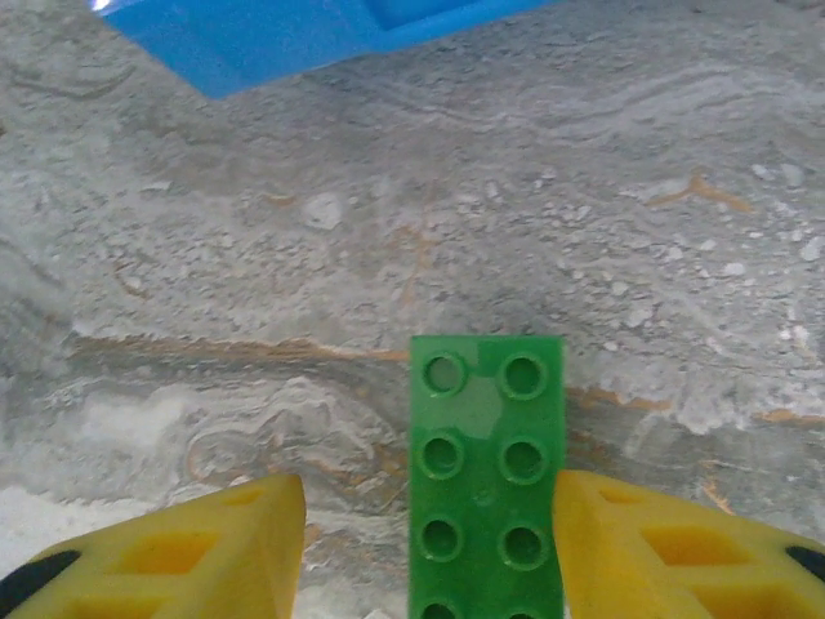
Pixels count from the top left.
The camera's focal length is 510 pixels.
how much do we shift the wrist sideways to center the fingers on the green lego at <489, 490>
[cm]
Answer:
Roughly 1.3 cm right.
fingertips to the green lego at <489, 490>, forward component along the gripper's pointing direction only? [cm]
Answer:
0.7 cm forward.
